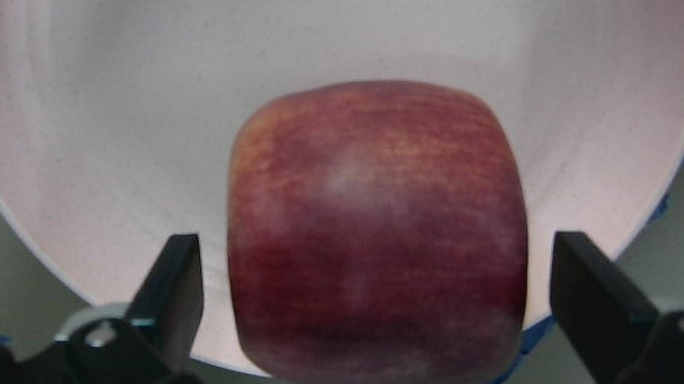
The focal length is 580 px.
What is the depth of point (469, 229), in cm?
11.3
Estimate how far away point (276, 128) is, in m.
0.128
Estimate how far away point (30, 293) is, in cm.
21.5
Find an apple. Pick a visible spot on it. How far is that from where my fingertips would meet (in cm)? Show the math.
Where the fingertips would meet: at (374, 249), depth ~ 15.9 cm
Apple: at (378, 213), depth ~ 11.2 cm
Ahead = object depth - fingertip depth = 11.2 - 15.9 = -4.7 cm
Right of the fingertips ~ -0.2 cm
Down from the fingertips ~ -1.8 cm
Straight-line distance = sqrt(ahead**2 + right**2 + down**2) = sqrt((-4.7)**2 + (-0.2)**2 + (-1.8)**2) = 5.0 cm
